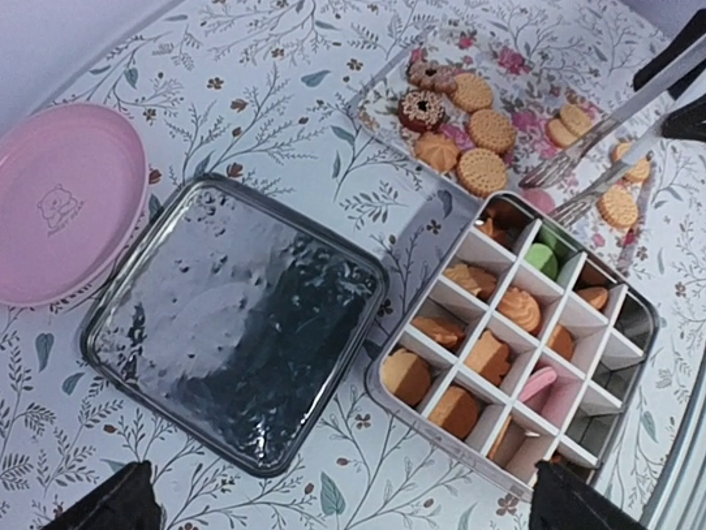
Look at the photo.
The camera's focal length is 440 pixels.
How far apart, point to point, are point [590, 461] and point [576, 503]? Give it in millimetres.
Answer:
Just about 243 mm.
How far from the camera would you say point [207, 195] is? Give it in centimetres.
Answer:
Roughly 35.2 cm.
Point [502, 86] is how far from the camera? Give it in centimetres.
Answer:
It's roughly 43.4 cm from the lens.
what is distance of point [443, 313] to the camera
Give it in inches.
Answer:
Around 13.2 in.
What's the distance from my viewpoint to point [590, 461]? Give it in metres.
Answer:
0.261 m.
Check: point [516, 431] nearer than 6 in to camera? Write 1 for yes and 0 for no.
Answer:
0
